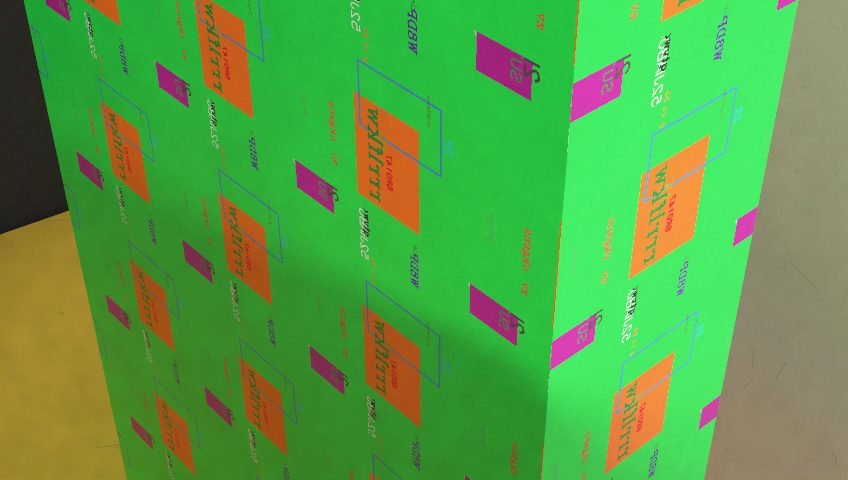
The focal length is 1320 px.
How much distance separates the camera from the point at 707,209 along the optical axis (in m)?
0.240

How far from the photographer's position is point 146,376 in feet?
1.295

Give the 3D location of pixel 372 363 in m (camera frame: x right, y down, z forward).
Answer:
(-0.011, 0.026, 0.279)

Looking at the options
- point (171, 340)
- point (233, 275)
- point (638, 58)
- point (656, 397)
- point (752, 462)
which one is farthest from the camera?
point (752, 462)

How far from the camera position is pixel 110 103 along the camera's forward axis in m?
0.326

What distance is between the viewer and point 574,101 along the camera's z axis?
19.5 centimetres

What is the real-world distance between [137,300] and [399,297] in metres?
0.137

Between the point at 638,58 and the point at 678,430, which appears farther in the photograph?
the point at 678,430

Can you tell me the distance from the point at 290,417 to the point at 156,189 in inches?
2.58

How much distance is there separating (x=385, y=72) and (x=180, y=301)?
0.459ft

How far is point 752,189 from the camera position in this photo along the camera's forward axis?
9.81 inches

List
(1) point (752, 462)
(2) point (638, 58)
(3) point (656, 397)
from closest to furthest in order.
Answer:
(2) point (638, 58) → (3) point (656, 397) → (1) point (752, 462)

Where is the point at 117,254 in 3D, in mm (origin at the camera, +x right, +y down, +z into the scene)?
(-86, 4, 369)

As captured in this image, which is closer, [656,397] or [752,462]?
[656,397]

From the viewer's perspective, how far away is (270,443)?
1.123 ft

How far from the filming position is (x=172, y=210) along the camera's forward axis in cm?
32.6

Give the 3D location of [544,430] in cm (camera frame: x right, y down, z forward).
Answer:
(2.2, 3.4, 23.9)

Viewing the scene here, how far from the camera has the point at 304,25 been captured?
9.52 inches

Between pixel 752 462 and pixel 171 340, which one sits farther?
pixel 752 462

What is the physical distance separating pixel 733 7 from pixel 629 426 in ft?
0.295

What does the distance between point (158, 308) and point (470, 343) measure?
0.468ft

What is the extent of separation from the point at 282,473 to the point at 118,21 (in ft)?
0.405

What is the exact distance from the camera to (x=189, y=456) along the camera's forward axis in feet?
1.300
